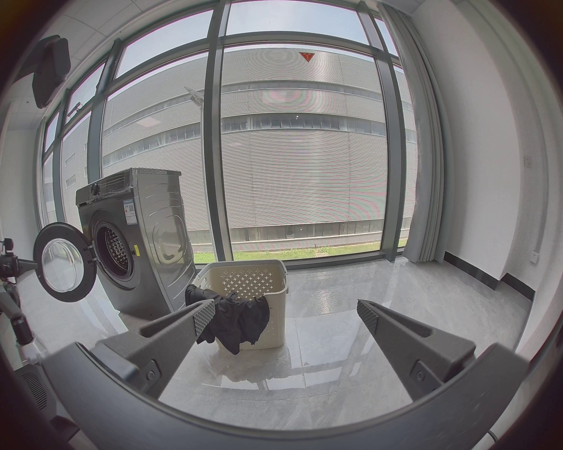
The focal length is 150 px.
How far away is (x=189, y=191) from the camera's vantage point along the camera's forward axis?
109.2 cm

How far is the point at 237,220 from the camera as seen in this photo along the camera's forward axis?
1.178 metres

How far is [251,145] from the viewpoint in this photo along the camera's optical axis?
1033mm

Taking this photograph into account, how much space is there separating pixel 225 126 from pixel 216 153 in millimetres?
231

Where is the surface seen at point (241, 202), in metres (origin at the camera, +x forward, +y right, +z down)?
(1.141, -0.313, -0.176)

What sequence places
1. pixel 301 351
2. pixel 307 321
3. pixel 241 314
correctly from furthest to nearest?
pixel 307 321
pixel 301 351
pixel 241 314

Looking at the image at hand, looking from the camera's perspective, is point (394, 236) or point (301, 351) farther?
point (394, 236)

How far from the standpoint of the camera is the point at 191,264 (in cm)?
92.1

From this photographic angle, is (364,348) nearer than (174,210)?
Yes

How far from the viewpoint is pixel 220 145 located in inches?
39.63

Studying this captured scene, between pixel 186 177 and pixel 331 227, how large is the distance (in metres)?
1.269

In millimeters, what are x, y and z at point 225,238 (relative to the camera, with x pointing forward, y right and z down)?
(1144, -439, 107)

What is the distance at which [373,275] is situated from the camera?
1069 mm

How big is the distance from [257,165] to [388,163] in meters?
1.140

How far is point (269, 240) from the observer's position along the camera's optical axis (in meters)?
1.253

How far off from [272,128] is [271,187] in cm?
44.8

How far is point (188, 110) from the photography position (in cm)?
92.8

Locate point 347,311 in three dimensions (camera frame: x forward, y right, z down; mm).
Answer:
(766, 377, 502)

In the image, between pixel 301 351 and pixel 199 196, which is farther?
pixel 199 196

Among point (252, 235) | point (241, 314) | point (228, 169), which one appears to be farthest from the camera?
point (252, 235)

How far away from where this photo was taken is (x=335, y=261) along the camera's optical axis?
4.177ft

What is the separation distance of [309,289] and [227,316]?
0.680 metres

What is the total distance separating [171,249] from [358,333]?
1.074 meters
